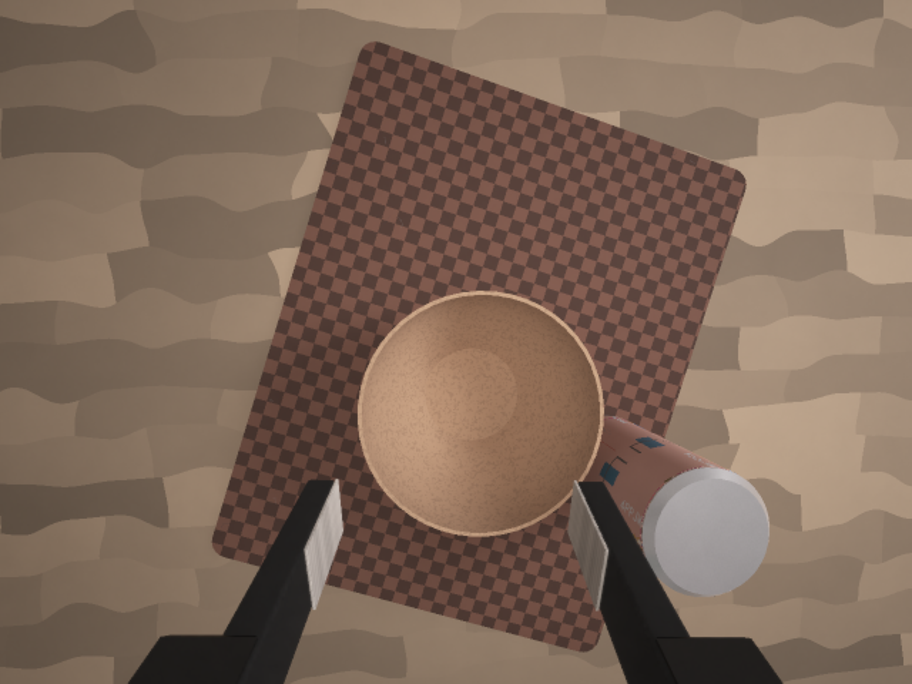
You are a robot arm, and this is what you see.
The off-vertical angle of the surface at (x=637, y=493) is 0 degrees.
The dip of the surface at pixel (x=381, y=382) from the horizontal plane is 70 degrees.
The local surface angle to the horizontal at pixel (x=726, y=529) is 0 degrees.
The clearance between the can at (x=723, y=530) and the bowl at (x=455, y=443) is 13 mm.
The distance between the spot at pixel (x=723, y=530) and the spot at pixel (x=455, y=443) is 169 mm.
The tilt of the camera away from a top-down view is 4 degrees.
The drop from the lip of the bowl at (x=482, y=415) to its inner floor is 70 mm.
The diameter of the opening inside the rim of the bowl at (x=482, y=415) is 141 mm.
